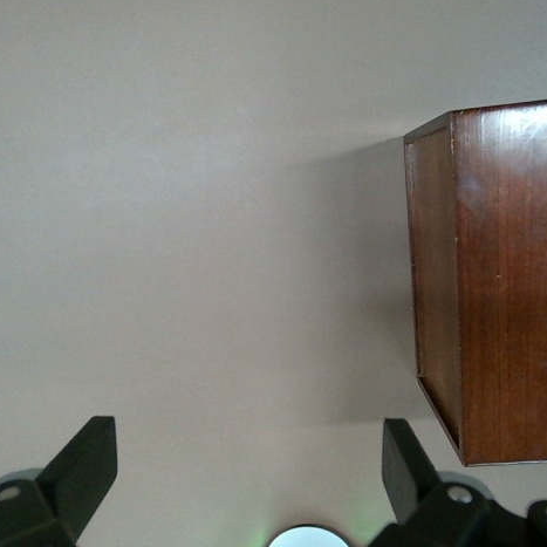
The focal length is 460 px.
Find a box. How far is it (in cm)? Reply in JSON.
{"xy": [527, 195], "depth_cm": 40.0}
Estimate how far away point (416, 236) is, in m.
0.582
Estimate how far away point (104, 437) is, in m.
0.146
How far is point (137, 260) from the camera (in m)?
0.653
